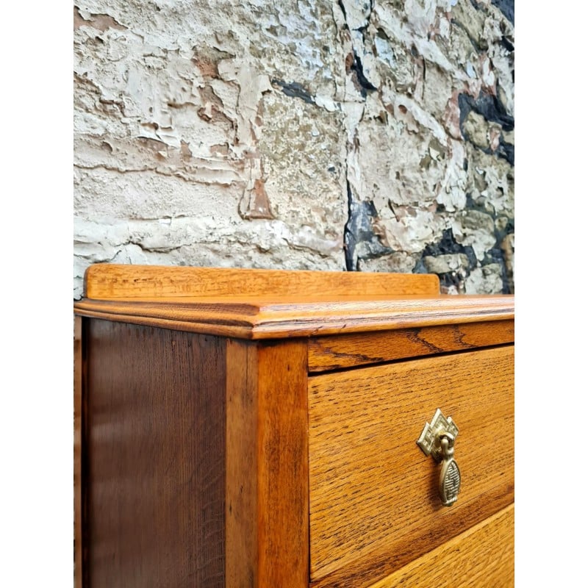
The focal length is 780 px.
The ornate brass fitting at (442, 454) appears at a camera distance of 27.0in.
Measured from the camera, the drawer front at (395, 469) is 25.6in away.
